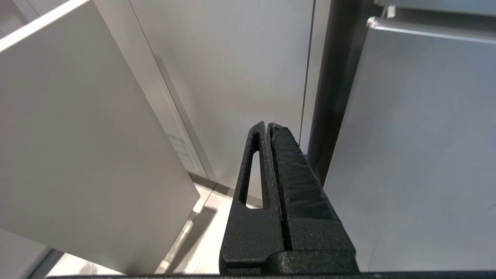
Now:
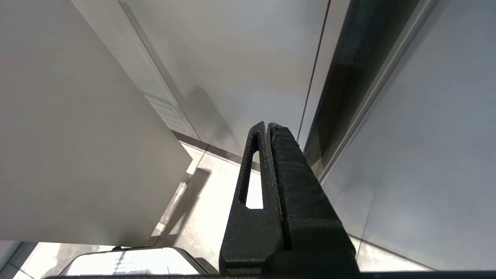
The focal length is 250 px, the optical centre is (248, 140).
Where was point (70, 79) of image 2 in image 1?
[113, 112]
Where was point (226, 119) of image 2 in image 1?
[233, 155]
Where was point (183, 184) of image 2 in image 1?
[189, 222]
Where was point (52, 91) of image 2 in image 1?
[99, 121]
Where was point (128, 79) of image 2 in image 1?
[155, 117]
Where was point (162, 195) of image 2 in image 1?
[170, 229]
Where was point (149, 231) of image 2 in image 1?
[153, 268]
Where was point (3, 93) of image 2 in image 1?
[68, 118]
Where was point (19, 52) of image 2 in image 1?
[84, 90]
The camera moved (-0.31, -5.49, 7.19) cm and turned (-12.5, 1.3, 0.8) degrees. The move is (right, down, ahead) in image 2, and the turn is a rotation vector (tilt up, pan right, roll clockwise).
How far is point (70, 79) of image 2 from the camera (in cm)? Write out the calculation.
In image 1: (113, 112)
Lens distortion: small
With the camera's turn undone = (113, 112) rotated by (12.5, -1.3, -0.8) degrees = (98, 56)
Shift in x = 98 - 70 = 28 px
Pixels from centre = 98 - 248 = -150 px
Depth = (focal length × move right - pixels from centre × move ahead) / shift = (250 × (-0.31) - (-150) × 7.19) / 28 = (-77.5 - (-1078.5)) / 28 = 1001 / 28 = 35.8 cm
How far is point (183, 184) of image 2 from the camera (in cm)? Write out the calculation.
In image 1: (189, 222)
Lens distortion: small
With the camera's turn undone = (189, 222) rotated by (12.5, -1.3, -0.8) degrees = (187, 166)
Shift in y = 166 - 184 = -18 px
Pixels from centre = 166 - 140 = 26 px
Depth = (focal length × move down - pixels from centre × move ahead) / shift = (250 × (-5.49) - 26 × 7.19) / (-18) = (-1372.5 - 186.94) / (-18) = -1559.44 / (-18) = 86.6 cm
